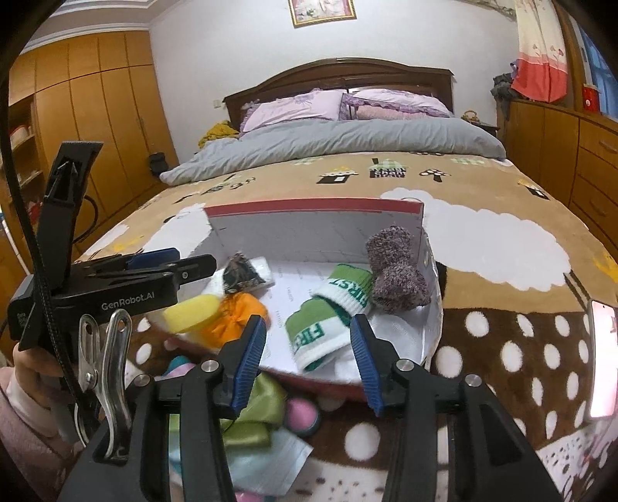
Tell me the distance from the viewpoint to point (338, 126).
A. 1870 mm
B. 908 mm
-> B
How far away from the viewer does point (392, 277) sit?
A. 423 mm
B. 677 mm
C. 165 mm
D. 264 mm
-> C
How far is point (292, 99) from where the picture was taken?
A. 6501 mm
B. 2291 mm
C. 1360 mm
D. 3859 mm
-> C
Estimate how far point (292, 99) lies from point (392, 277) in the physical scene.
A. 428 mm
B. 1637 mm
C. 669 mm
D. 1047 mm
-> B
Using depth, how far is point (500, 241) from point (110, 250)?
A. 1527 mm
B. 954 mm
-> B
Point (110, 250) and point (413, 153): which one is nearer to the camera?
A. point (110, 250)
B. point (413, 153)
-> A
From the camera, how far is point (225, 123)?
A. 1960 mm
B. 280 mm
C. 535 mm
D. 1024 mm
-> A
